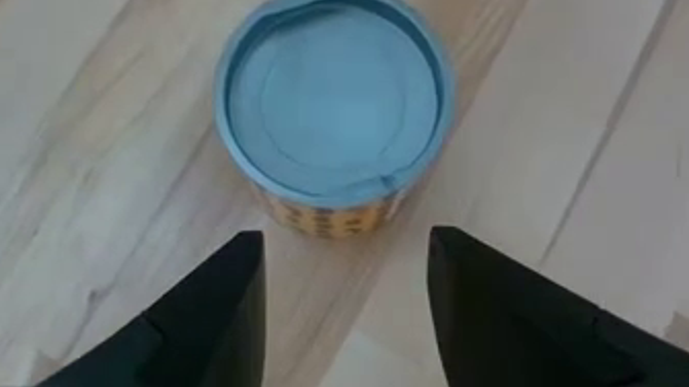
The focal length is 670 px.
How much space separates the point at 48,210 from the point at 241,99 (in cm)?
9.4

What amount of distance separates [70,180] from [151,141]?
32 millimetres

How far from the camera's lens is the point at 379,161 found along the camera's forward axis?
180 mm

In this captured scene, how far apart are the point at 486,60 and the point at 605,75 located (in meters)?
0.042

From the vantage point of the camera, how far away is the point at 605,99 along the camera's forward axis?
0.798ft

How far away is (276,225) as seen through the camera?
230 millimetres

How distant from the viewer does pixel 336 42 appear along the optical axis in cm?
18.9

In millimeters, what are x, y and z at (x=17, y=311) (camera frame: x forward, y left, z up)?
(220, 112, -40)

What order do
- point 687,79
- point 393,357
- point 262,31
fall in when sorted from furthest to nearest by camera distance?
1. point 687,79
2. point 393,357
3. point 262,31

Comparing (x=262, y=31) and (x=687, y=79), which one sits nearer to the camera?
(x=262, y=31)

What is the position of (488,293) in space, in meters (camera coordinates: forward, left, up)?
(0.084, -0.017, -0.012)

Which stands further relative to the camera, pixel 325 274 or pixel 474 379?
pixel 325 274

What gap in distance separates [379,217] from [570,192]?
71 millimetres

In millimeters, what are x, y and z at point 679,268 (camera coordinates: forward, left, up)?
(231, -109, -24)

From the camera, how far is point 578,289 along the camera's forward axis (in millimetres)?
228

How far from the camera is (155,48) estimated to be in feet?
0.793

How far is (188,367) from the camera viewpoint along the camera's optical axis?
2.47 inches

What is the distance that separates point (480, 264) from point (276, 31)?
116 millimetres

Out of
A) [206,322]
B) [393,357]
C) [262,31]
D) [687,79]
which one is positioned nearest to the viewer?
[206,322]

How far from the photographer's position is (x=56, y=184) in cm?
23.0

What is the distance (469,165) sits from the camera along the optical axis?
0.236m

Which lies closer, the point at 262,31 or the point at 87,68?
the point at 262,31

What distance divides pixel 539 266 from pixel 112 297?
0.144 metres
